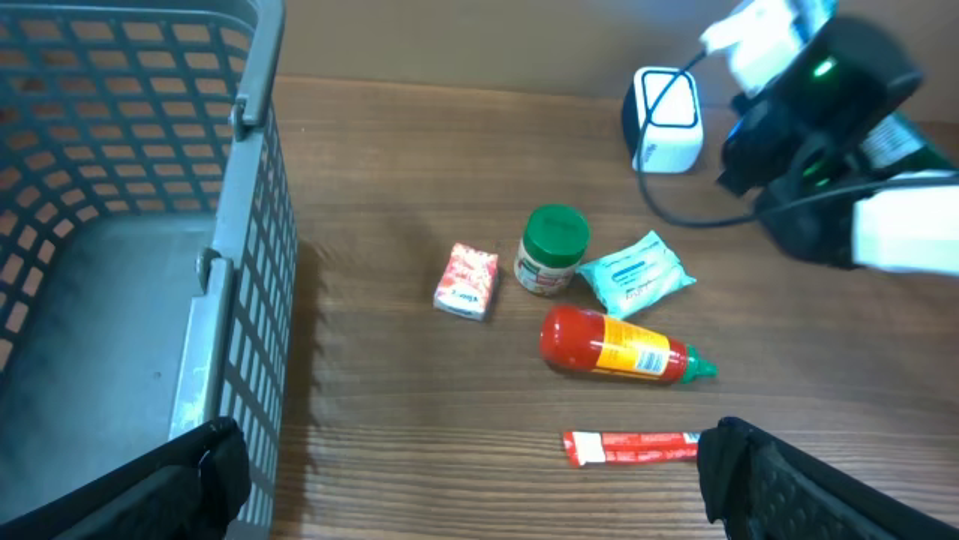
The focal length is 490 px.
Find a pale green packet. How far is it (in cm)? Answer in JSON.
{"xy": [637, 275], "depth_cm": 53.9}
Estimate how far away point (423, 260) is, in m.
0.558
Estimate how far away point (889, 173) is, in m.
0.346
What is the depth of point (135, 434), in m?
0.418
